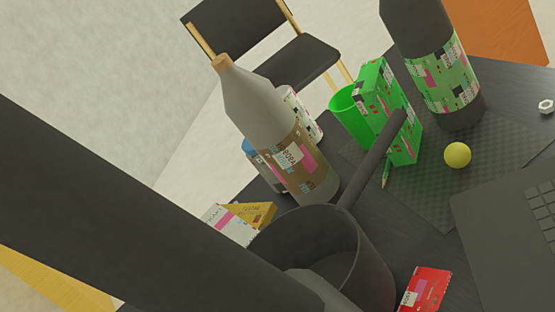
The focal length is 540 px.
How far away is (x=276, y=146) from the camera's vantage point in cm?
87.4

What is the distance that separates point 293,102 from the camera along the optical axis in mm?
1038

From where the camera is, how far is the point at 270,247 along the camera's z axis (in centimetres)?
81.3

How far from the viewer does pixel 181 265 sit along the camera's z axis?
0.364 meters

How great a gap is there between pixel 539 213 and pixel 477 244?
3.35 inches

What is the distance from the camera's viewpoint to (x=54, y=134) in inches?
12.89

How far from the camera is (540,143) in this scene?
2.542ft

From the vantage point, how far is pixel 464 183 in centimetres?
80.1

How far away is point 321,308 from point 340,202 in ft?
0.975

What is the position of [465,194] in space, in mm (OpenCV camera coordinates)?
(269, 55, 770)

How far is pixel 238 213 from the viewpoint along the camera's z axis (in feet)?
3.311

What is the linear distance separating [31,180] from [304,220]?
1.761 ft

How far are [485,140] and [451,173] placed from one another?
0.076 m

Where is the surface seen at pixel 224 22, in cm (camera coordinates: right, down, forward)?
(-23.0, -58.2, 237.0)

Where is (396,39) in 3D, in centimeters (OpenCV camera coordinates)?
(17.9, -17.6, 81.4)

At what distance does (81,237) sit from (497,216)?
565 millimetres

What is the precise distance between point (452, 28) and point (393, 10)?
10.5 centimetres

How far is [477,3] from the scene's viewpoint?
187.1 centimetres
